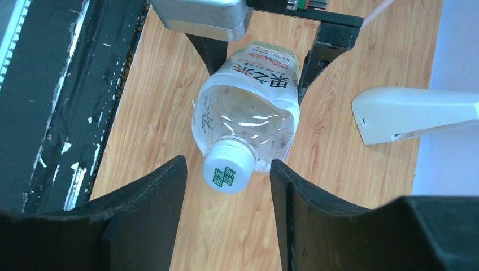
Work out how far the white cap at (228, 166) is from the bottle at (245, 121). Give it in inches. 1.8
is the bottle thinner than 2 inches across No
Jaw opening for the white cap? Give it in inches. 1.2
